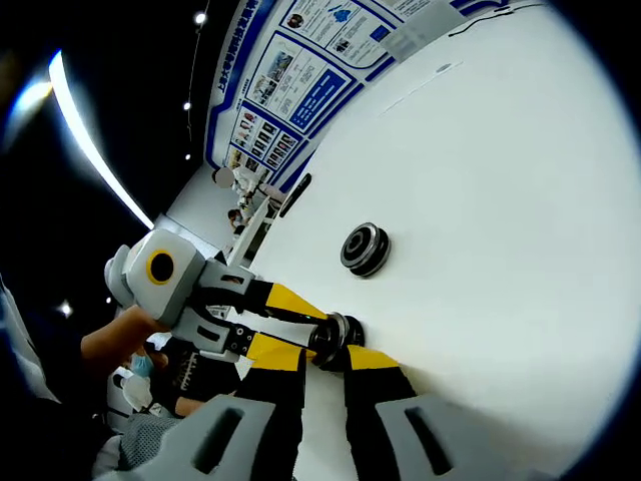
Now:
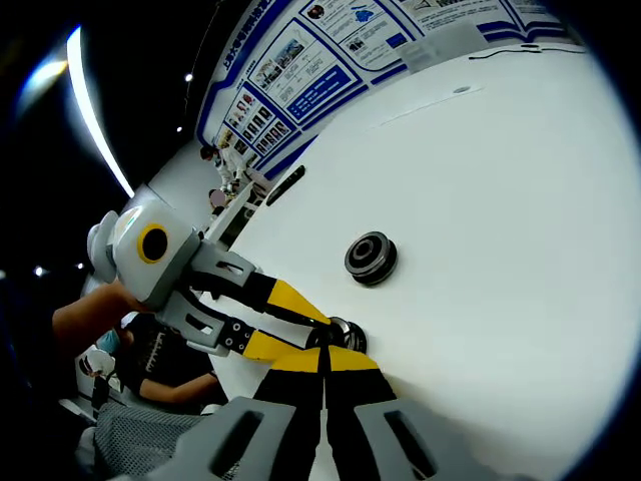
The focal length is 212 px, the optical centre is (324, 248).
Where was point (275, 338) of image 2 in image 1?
[277, 338]
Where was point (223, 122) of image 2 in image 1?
[230, 143]
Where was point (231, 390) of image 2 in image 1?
hidden
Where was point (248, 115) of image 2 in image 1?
[253, 133]
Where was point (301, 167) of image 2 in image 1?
[308, 175]
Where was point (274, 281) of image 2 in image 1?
[271, 284]
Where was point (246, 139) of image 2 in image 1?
[256, 156]
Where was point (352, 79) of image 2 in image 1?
[346, 80]
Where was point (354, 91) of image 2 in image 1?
[351, 92]
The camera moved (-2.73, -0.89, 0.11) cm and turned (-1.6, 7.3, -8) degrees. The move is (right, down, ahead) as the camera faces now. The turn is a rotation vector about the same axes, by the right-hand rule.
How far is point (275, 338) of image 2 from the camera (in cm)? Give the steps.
In image 1: (277, 338)
Lens distortion: too large to triangulate
Depth ~ 12.7 cm
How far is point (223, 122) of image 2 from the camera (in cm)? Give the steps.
In image 1: (230, 143)
Lens distortion: too large to triangulate
Depth ~ 275.7 cm
